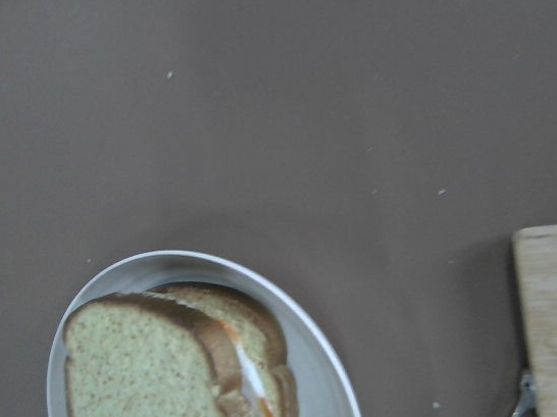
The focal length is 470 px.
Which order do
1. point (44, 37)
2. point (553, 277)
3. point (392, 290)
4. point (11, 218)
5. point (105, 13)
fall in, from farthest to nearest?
point (11, 218)
point (44, 37)
point (105, 13)
point (392, 290)
point (553, 277)

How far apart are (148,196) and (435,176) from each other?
0.544 ft

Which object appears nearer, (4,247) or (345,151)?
(345,151)

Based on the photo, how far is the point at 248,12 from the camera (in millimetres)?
249

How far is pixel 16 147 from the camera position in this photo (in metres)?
0.324

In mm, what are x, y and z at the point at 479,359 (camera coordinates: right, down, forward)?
(95, 72, 222)

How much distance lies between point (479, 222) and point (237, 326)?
0.425 feet

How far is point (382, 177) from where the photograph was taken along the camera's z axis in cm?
23.2

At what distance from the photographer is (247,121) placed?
10.07 inches

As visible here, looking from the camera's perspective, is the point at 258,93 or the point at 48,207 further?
the point at 48,207

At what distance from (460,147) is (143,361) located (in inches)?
7.19

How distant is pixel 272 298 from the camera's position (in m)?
0.250

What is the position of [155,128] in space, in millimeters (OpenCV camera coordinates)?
(-72, -47, 279)

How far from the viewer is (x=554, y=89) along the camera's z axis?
0.654 feet

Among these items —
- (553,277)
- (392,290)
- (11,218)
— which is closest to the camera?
(553,277)

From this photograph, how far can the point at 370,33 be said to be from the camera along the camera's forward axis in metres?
0.226

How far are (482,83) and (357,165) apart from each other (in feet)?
0.224

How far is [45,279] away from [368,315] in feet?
0.727

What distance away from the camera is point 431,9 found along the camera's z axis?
0.703 feet

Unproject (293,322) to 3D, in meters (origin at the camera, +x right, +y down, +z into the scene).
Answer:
(0.008, 0.060, 0.249)

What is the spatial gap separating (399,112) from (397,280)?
8.3cm

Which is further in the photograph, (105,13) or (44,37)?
(44,37)

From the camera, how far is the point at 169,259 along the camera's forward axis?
0.864 feet
